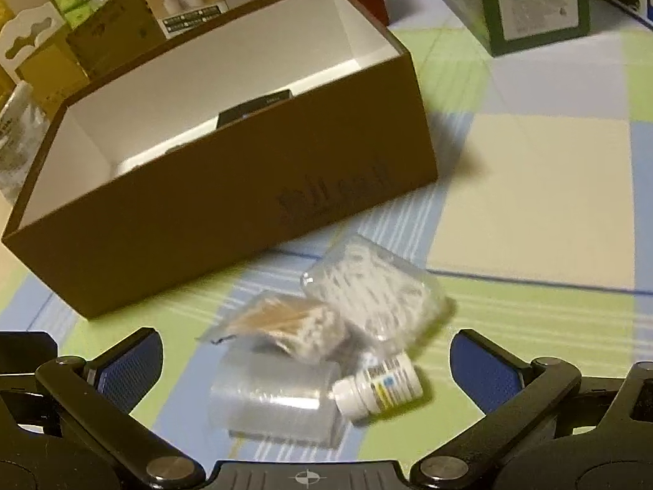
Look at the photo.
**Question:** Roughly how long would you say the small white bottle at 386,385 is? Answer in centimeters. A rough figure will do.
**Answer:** about 5 centimetres

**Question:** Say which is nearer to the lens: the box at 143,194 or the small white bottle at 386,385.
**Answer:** the small white bottle

